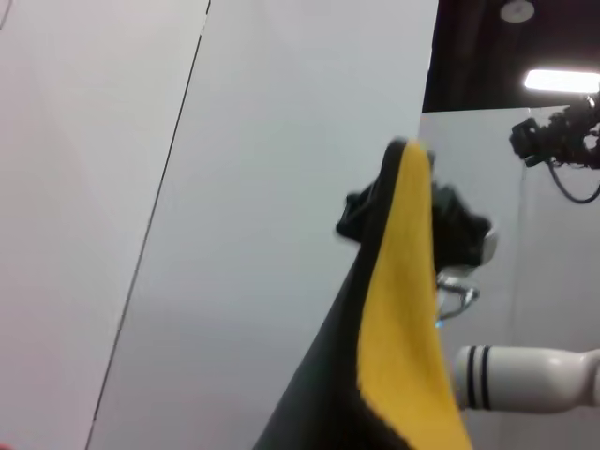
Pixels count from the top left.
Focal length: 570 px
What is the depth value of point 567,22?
~3.766 metres

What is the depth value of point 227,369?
~0.837 metres

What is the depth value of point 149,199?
~0.911 metres

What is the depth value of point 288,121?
~0.954 metres

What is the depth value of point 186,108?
~0.968 metres

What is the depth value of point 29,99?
~0.607 metres

